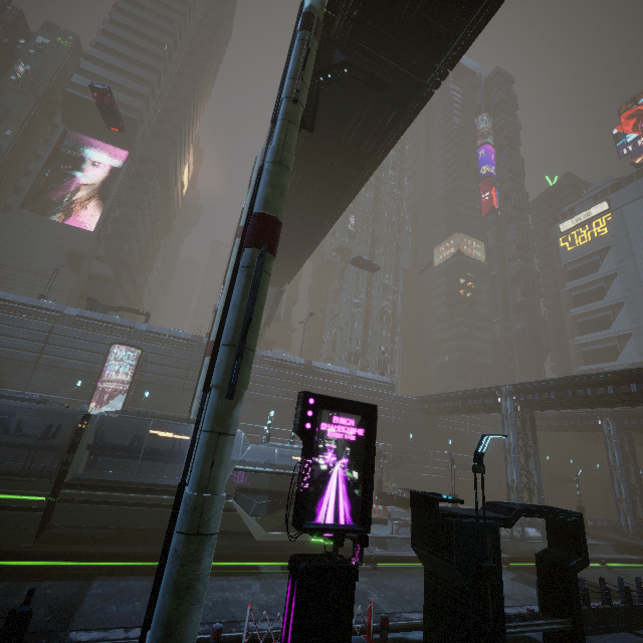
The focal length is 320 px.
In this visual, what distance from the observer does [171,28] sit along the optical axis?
2112 inches

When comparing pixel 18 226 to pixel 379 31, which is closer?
pixel 379 31

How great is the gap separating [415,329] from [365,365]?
26.9 metres

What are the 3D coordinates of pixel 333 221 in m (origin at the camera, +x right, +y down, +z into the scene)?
(0.90, -7.74, 24.91)

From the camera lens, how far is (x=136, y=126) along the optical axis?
46.8m

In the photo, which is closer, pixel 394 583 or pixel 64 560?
pixel 64 560

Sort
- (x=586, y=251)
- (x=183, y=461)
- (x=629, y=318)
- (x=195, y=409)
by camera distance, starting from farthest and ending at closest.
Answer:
1. (x=586, y=251)
2. (x=629, y=318)
3. (x=195, y=409)
4. (x=183, y=461)

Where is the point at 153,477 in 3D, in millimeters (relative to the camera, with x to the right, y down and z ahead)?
(-7443, 6909, 14219)

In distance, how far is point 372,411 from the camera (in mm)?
9094

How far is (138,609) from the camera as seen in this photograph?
10859mm

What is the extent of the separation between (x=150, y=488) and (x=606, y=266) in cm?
8043

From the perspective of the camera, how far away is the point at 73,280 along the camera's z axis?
132ft

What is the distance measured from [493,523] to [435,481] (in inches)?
1367

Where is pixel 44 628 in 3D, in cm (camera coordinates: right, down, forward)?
(-801, 888, 930)

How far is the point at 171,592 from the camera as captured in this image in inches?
217

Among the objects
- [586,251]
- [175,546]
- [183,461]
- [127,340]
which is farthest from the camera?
[586,251]

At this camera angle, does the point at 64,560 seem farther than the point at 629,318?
No

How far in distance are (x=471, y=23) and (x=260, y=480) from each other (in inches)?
831

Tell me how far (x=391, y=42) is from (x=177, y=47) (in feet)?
205

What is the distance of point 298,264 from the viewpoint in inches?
1206

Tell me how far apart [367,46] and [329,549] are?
23232 mm

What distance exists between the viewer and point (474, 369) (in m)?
67.5

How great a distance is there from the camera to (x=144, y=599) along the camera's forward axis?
1153cm
